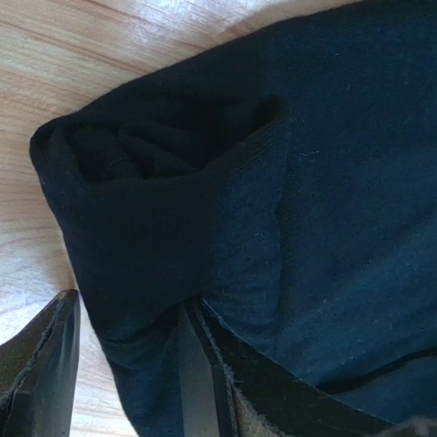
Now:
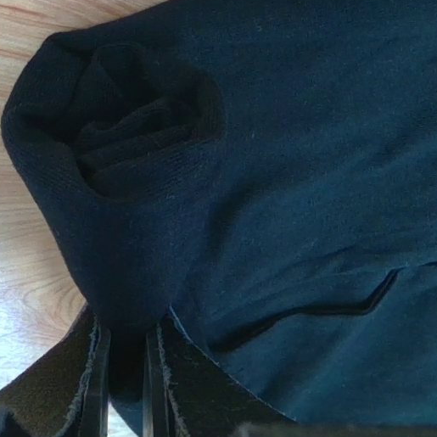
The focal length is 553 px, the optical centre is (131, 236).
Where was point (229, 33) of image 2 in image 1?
[352, 66]
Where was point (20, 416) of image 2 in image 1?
on the gripper
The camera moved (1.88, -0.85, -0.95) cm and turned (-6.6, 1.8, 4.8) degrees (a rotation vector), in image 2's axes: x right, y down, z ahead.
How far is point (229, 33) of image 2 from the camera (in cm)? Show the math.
In image 1: (352, 66)
Lens distortion: small
With the camera's turn undone = (352, 66) rotated by (6.6, -1.8, -4.8) degrees = (323, -22)
Disparity in x = 323 − 229 = 94 px
Pixels from centre = 323 − 131 = 192 px
Depth = (focal length × move right − pixels from centre × move ahead) ÷ disparity = (553 × 1.88 − 192 × (-0.95)) ÷ 94 = (1039.64 − (-182.4)) ÷ 94 = 1222.04 ÷ 94 = 13.0 cm
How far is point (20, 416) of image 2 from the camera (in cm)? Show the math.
In image 1: it moves with the camera, so can't triangulate
Estimated depth ≈ 7.1 cm
